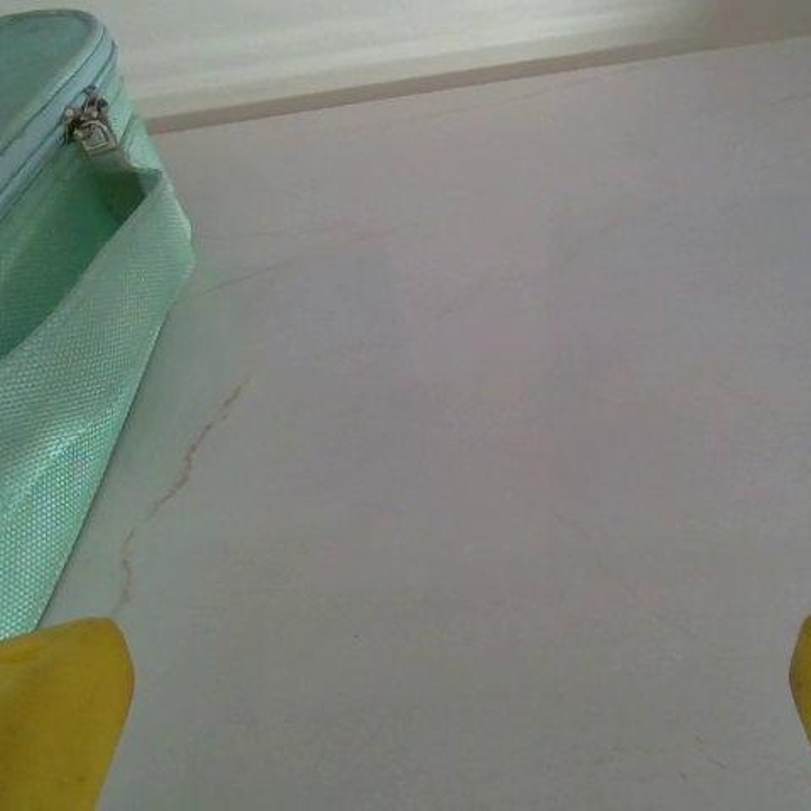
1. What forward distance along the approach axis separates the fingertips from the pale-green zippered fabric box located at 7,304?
0.095 metres
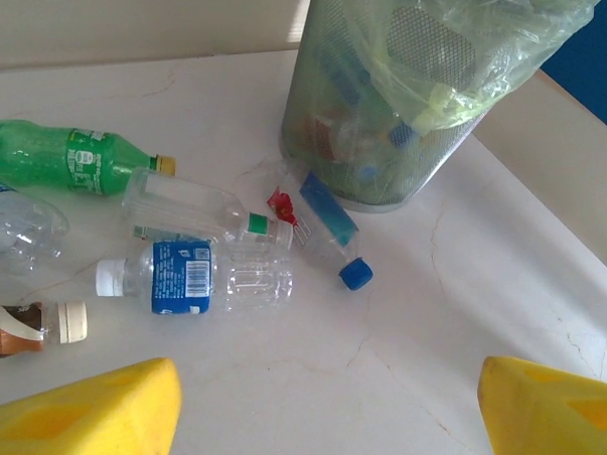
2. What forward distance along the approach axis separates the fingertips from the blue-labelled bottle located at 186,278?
0.202 metres
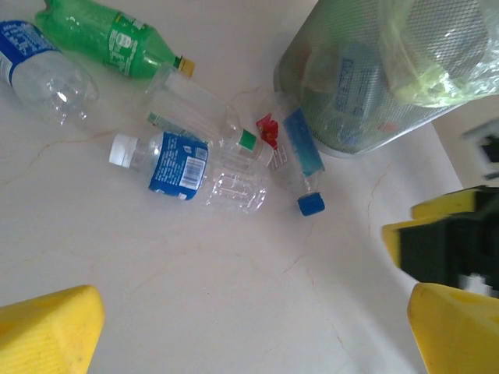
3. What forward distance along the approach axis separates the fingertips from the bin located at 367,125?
0.327 metres
